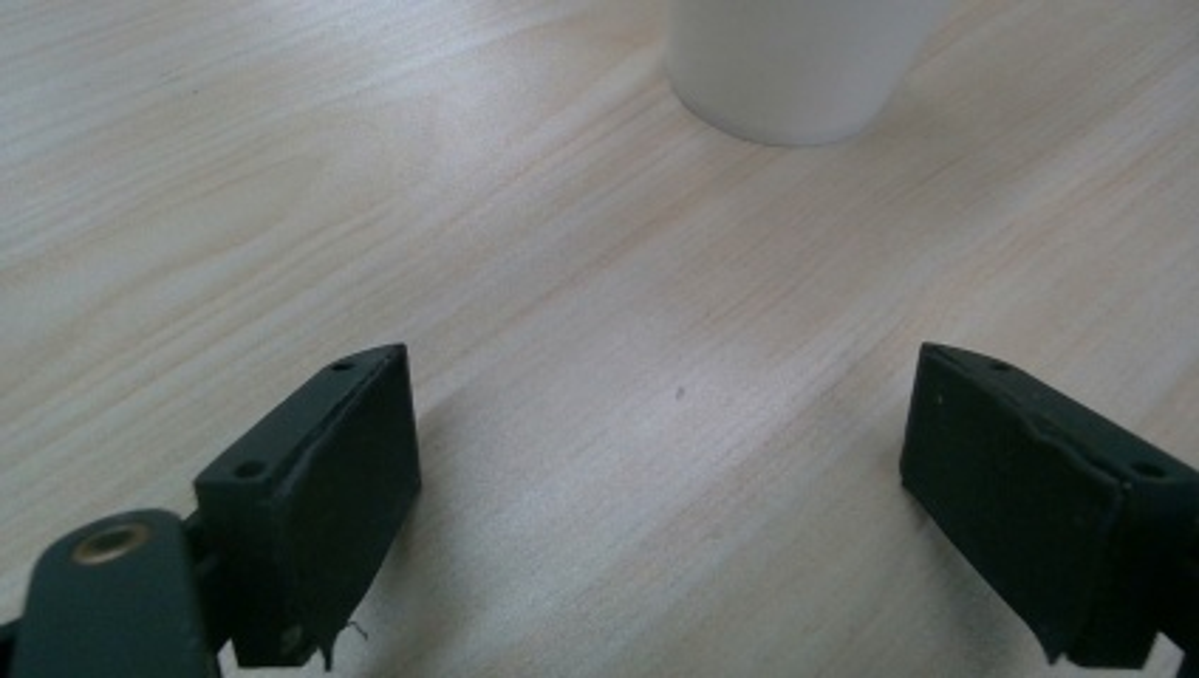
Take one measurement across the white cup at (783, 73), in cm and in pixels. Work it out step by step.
Real span ≈ 5.2 cm
Opposite edges: (668, 73), (903, 73)
Span in the image = 903 - 668 = 235 px
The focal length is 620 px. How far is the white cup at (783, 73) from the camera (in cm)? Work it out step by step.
Depth = focal length · real span / span in the image = 620 · 5.2 / 235 = 13.7 cm
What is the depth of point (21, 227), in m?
0.134
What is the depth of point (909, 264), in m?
0.125
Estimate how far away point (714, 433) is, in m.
0.108
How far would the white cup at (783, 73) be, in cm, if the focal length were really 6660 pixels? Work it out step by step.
Depth = focal length · real span / span in the image = 6660 · 5.2 / 235 = 147.4 cm
